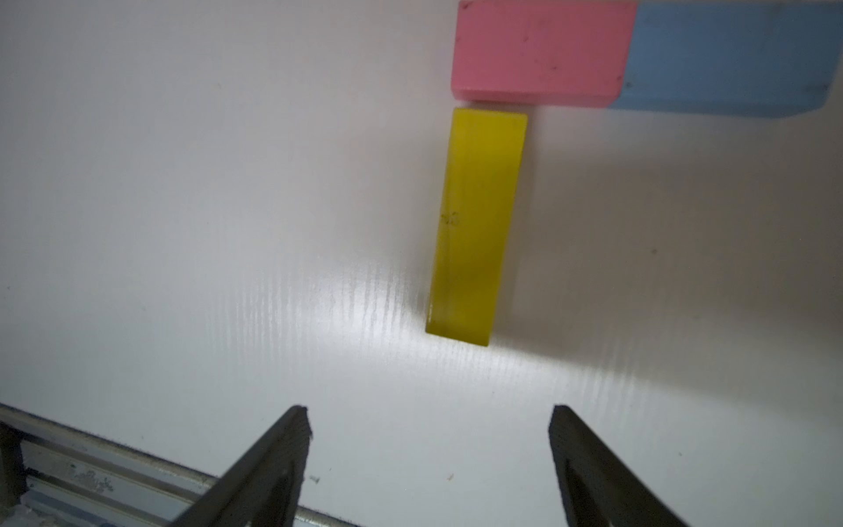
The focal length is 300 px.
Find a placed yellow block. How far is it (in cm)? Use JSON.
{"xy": [477, 223], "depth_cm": 12.2}
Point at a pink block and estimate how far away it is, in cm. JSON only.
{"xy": [541, 53], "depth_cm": 10.7}
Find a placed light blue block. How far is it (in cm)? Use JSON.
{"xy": [730, 60], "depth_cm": 9.9}
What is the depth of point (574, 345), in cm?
13.6
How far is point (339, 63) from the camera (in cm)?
13.1
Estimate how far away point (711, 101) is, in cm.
10.1
